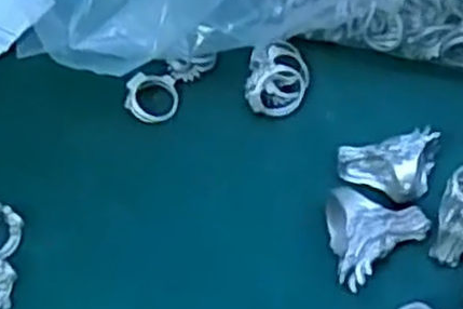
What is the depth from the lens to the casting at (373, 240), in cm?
31.2
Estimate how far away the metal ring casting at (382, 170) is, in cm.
33.3
